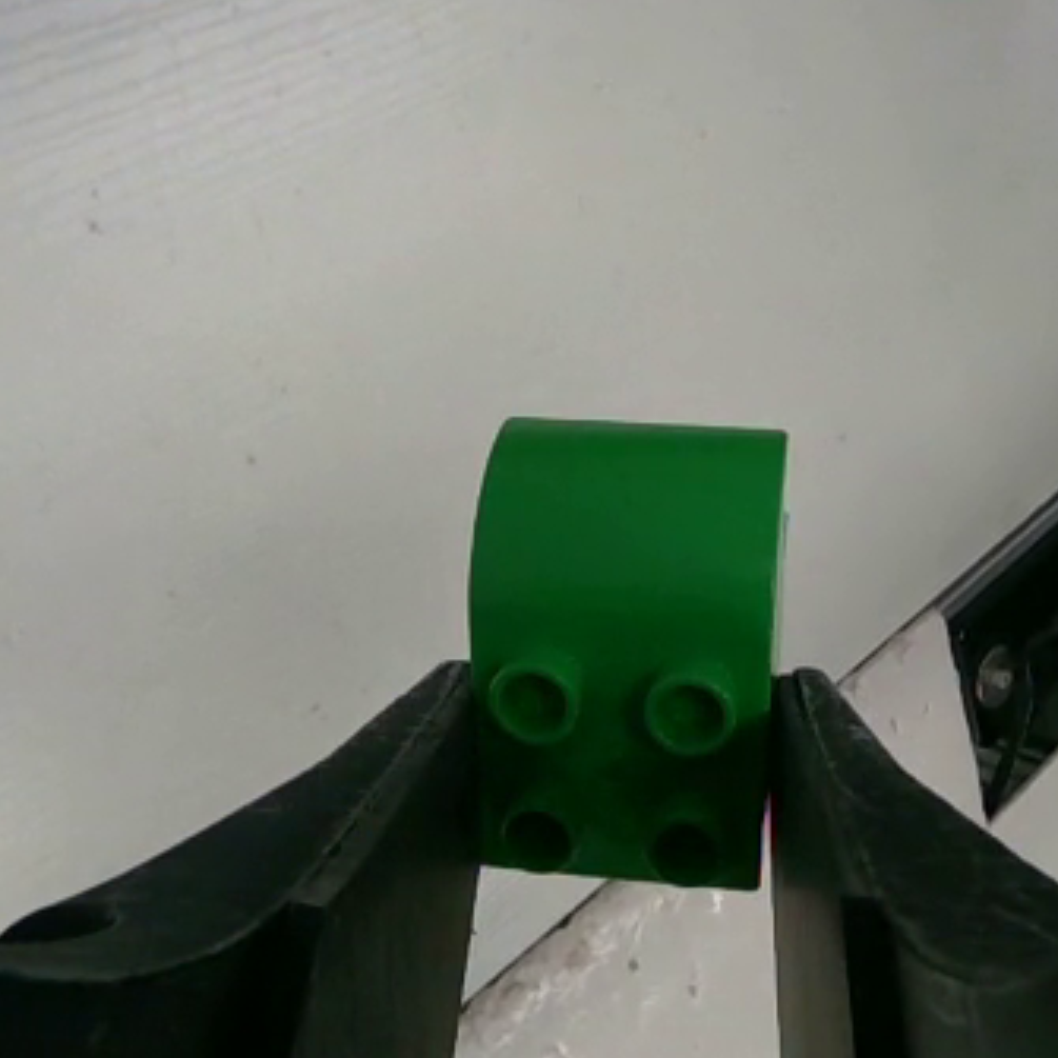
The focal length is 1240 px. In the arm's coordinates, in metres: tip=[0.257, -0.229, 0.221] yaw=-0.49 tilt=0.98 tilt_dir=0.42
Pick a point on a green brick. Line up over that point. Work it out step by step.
Green brick: pixel (620, 620)
Spot straight below the gripper: (79, 516)
Error right in the picture ≈ -0.013 m (measured in the arm's xy plane; from this camera angle, the point appears right of the landing spot)
Error up in the picture ≈ 0.014 m (measured in the arm's xy plane; from this camera angle, the point appears below the landing spot)
Picture right, in the arm's axes = (cos(yaw), sin(yaw)) = (cos(-0.49), sin(-0.49)) = (0.882, -0.471)
Picture up, in the arm's axes = (-sin(yaw), cos(yaw)) = (0.471, 0.882)
Move = error right · picture right + error up · picture up = -0.013 · (0.882, -0.471) + 0.014 · (0.471, 0.882) = (-0.005, 0.018) m
New position = tip + move = (0.257, -0.229) + (-0.005, 0.018) = (0.252, -0.211) m
Length of the move = √((-0.005)² + 0.018²) = 0.019 m
Lined up already (within 0.02 m)? 0.019 < 0.02, so yes
